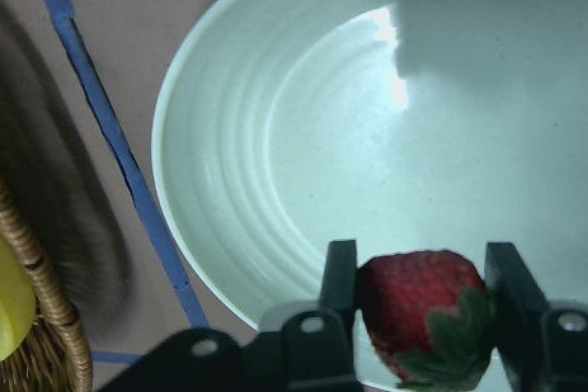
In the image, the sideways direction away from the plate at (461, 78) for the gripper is left.
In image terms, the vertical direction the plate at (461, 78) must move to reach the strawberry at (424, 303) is down.
